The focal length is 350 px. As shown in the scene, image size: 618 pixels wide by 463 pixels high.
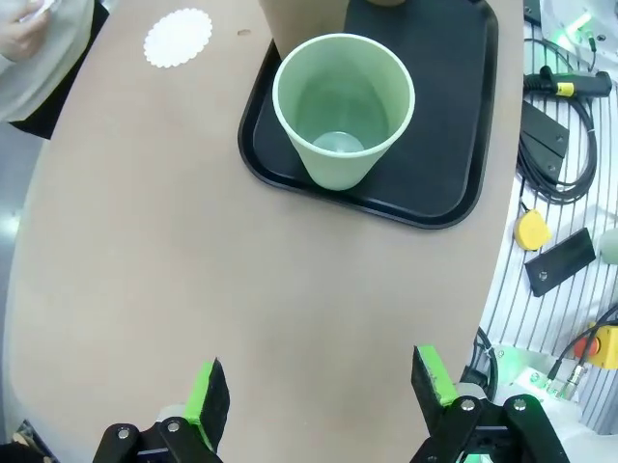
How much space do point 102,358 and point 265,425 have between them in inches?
8.44

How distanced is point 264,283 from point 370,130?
185 mm

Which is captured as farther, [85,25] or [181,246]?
[85,25]

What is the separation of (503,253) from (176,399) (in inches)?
19.84

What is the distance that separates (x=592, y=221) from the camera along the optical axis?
1.565 feet

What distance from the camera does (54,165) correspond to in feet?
1.251

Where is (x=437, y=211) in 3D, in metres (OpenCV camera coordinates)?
(0.137, -0.023, 0.350)

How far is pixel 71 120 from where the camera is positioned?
1.261 ft

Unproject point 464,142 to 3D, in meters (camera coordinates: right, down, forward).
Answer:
(0.175, -0.102, 0.353)

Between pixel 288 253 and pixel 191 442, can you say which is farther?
pixel 288 253

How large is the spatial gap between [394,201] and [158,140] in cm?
27.5

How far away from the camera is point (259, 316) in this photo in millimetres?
355

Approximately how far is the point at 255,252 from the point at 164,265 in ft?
0.345

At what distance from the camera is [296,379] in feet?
1.143

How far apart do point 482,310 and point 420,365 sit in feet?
0.884

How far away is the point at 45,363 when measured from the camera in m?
0.364

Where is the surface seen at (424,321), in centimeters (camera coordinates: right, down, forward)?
(12.3, 9.3, 34.5)

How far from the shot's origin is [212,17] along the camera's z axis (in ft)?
1.253

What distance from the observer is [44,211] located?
37.7 centimetres

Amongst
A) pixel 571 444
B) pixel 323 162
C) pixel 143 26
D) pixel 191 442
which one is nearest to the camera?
pixel 191 442

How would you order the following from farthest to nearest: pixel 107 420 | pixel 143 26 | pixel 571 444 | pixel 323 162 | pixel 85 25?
pixel 85 25, pixel 143 26, pixel 107 420, pixel 571 444, pixel 323 162

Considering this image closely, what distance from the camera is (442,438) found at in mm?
79

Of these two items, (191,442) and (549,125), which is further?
(549,125)
